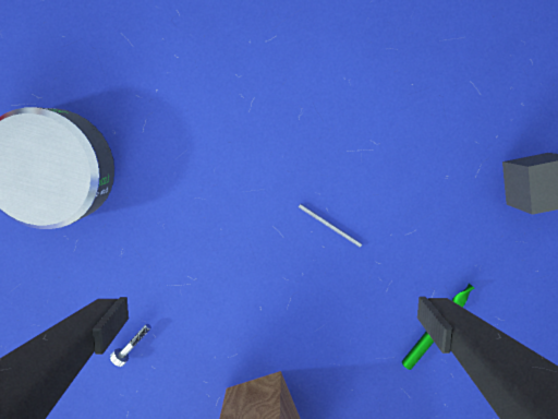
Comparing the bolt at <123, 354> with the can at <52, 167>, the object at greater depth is the bolt.
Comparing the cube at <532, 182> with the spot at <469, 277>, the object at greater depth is the spot at <469, 277>.
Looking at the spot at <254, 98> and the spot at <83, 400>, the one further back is the spot at <83, 400>.
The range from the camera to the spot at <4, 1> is 28.9 centimeters.
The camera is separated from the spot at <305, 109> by 30.1 centimeters.
